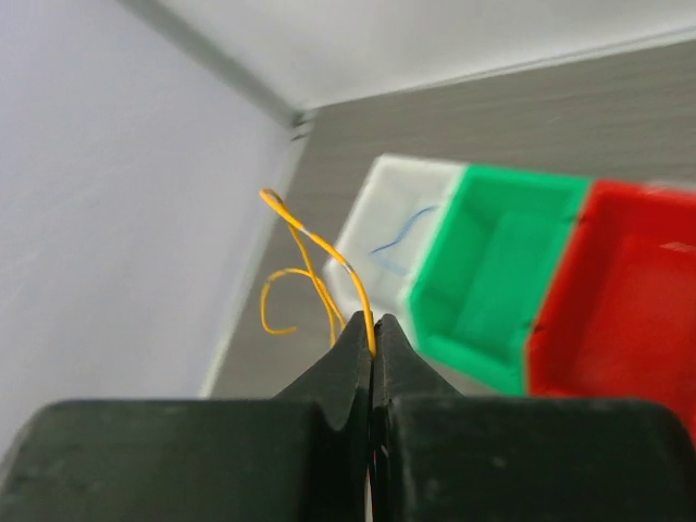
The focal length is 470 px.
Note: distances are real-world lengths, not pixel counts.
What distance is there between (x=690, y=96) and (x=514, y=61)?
0.678ft

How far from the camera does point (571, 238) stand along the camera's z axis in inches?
13.43

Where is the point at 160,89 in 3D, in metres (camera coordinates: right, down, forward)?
(-0.276, -0.253, 0.716)

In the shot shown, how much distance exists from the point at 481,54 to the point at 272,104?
0.397 meters

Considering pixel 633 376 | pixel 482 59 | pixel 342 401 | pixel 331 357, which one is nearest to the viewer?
pixel 342 401

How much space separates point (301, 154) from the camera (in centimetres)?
78.3

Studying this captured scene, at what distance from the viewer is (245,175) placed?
82.7 cm

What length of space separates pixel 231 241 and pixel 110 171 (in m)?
0.215

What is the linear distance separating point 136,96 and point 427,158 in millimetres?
430

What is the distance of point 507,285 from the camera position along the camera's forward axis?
1.472 feet

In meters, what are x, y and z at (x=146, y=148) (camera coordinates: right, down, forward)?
(-0.294, -0.165, 0.711)

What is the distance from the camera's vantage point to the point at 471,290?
469 mm

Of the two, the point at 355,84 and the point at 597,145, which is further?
the point at 355,84

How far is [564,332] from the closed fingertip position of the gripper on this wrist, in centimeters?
26.1

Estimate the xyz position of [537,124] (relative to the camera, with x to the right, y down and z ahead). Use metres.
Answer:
(0.205, -0.147, 0.495)

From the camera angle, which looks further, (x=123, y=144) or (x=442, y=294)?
(x=123, y=144)

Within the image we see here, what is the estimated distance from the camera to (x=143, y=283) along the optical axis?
28.54 inches

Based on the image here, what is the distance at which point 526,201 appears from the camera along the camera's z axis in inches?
16.82

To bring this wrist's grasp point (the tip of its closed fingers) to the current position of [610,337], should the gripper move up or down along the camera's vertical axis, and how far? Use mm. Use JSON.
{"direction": "down", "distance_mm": 43}

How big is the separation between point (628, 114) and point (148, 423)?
20.07 inches

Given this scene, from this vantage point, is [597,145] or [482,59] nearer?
[597,145]

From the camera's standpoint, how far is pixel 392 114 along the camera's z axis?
26.22 inches

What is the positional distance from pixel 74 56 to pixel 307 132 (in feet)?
1.108

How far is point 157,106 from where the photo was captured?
0.715 m

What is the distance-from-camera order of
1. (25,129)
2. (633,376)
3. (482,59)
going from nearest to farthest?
(633,376) → (482,59) → (25,129)

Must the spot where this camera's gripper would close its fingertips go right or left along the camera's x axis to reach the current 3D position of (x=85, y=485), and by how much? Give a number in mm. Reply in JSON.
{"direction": "left", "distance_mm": 25}

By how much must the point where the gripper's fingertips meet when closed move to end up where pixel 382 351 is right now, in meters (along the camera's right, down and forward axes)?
(0.000, 0.001, -0.043)
